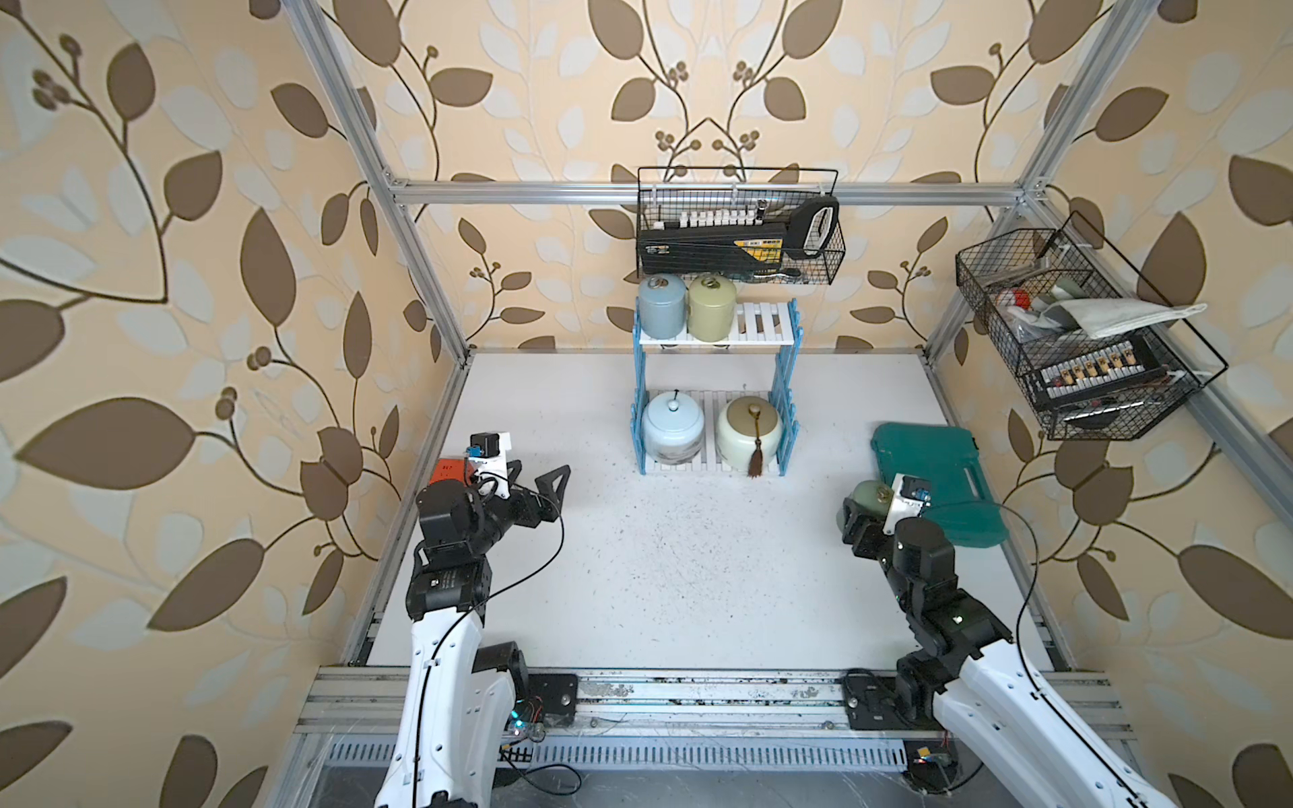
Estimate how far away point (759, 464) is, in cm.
95.8
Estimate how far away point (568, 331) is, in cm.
122.2
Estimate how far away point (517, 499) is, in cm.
68.0
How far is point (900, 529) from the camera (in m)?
0.64
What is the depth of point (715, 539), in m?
0.93
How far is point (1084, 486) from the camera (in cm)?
82.8
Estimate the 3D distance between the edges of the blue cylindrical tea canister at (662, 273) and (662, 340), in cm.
12.0
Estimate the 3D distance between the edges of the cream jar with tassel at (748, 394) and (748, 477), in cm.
16.2
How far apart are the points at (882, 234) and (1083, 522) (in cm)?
62.8
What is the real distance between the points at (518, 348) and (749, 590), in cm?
81.3
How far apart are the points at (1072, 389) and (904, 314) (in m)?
0.53
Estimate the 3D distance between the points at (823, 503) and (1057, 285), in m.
0.52
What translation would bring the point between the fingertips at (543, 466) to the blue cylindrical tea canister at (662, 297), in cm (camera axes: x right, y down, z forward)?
18.8, -27.3, 2.8
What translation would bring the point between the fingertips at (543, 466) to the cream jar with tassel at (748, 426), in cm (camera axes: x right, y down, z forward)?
34.9, -5.5, 15.2
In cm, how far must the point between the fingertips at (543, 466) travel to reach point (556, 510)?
10.0
